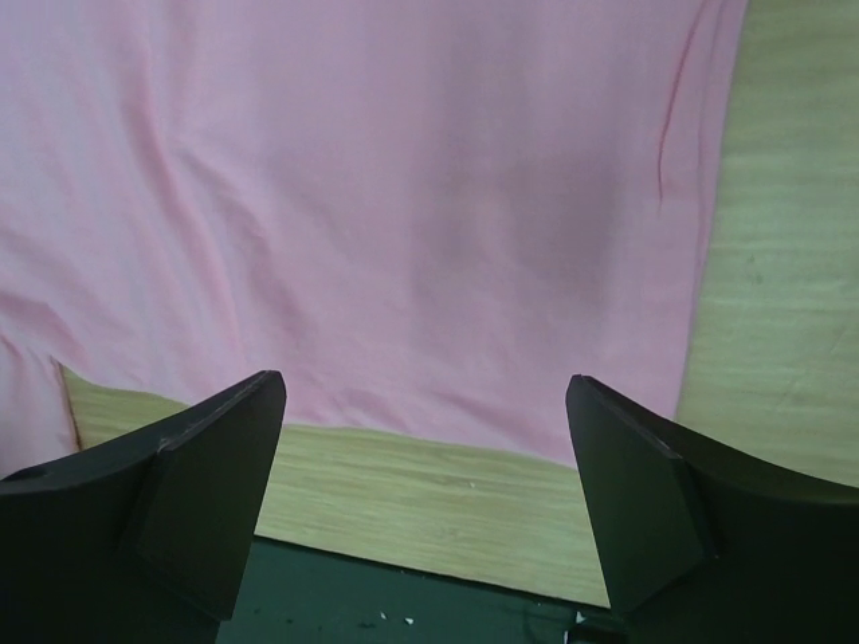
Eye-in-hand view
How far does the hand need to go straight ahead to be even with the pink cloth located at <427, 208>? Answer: 4.1 inches
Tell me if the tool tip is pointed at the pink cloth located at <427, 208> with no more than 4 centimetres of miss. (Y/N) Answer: Y
